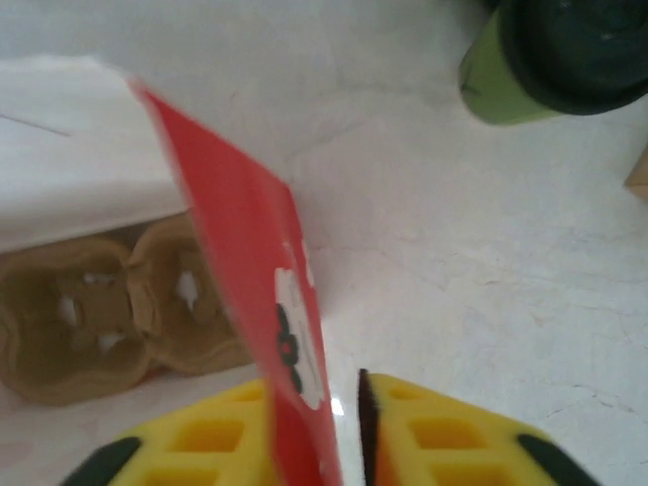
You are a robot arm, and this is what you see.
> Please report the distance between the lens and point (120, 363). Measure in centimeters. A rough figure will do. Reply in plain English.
From the viewpoint of this photo, point (120, 363) is 28 centimeters away.
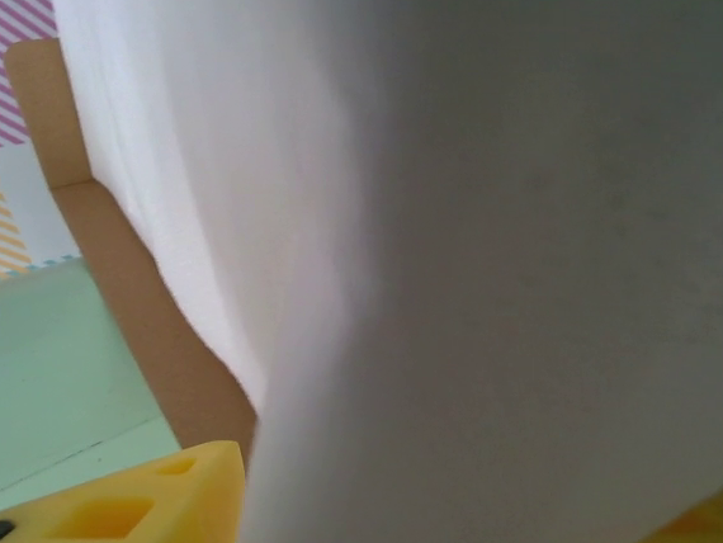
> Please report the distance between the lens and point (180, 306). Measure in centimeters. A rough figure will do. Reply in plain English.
From the viewpoint of this photo, point (180, 306) is 17 centimeters away.
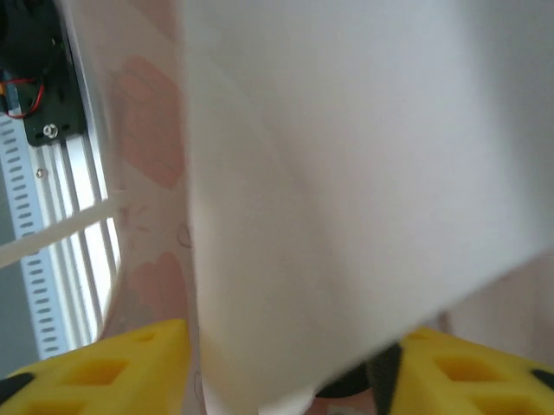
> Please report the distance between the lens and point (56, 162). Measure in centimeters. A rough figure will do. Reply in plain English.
From the viewpoint of this photo, point (56, 162) is 38 centimeters away.
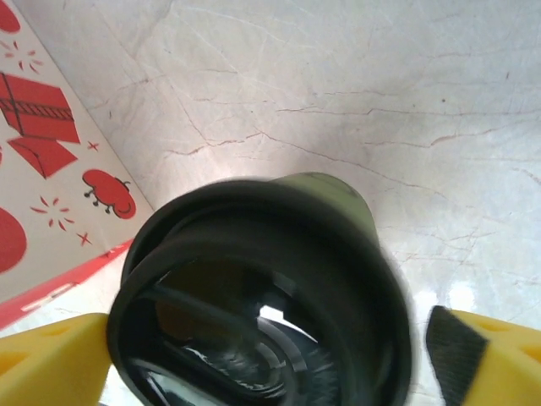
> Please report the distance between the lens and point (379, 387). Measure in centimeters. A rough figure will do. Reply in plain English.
From the viewpoint of this photo, point (379, 387) is 8 centimeters away.
